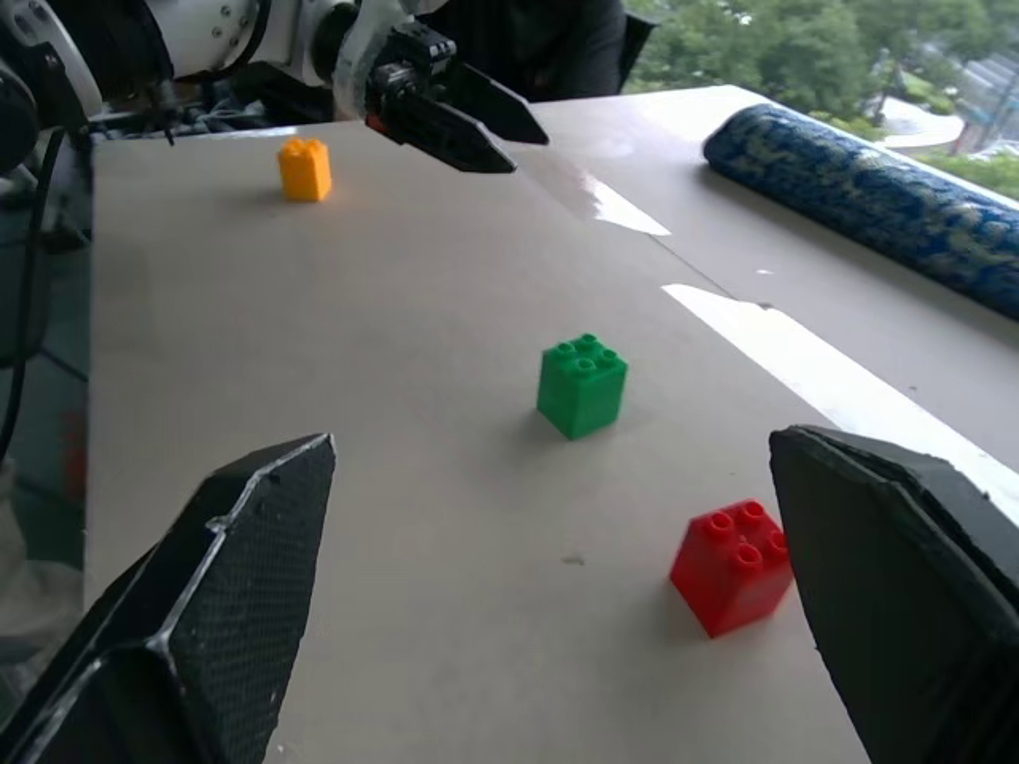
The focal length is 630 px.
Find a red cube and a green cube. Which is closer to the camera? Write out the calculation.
Red cube: at (730, 573), depth ~ 20.9 cm
Green cube: at (581, 370), depth ~ 28.0 cm
Depths: 20.9 < 28.0
Closer: red cube
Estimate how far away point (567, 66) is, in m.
0.88
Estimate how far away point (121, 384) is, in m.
0.32
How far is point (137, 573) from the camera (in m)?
0.06
